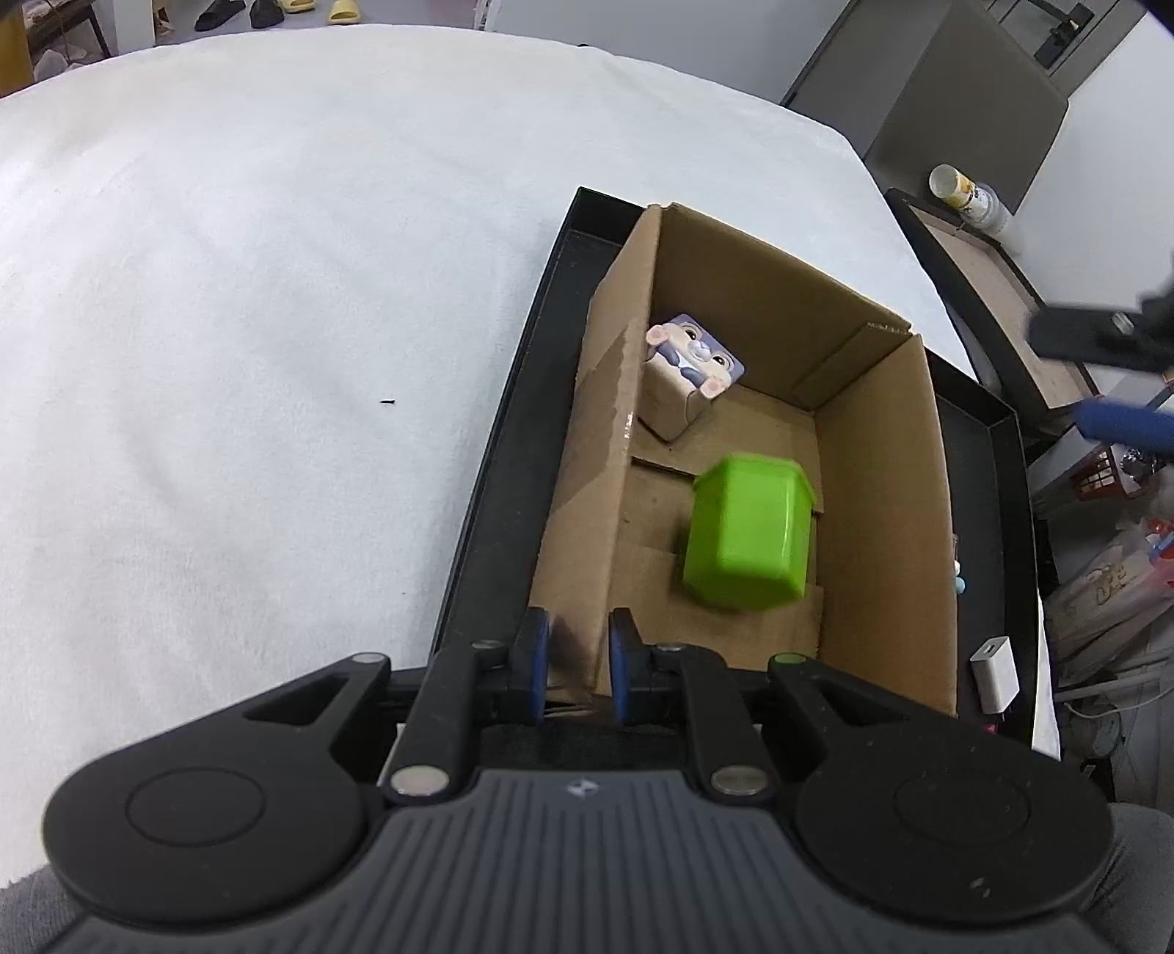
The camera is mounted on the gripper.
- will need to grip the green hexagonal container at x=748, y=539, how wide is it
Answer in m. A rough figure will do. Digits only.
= 0.05
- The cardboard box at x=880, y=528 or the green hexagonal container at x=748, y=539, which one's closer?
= green hexagonal container
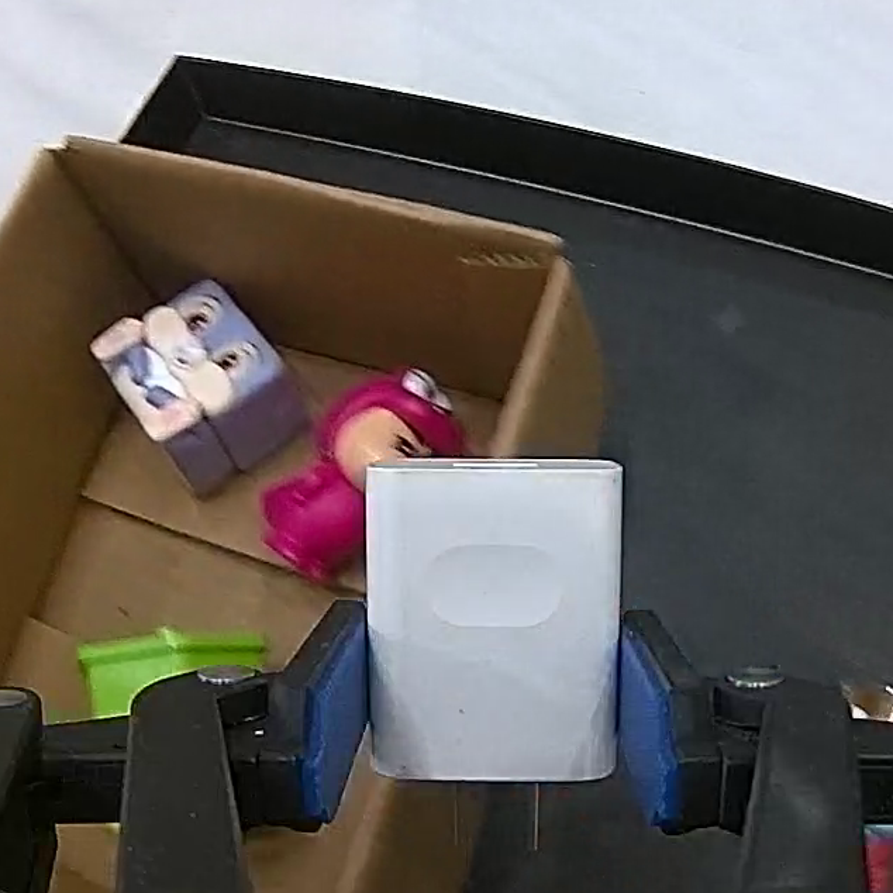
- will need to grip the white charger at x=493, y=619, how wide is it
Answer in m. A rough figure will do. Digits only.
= 0.03
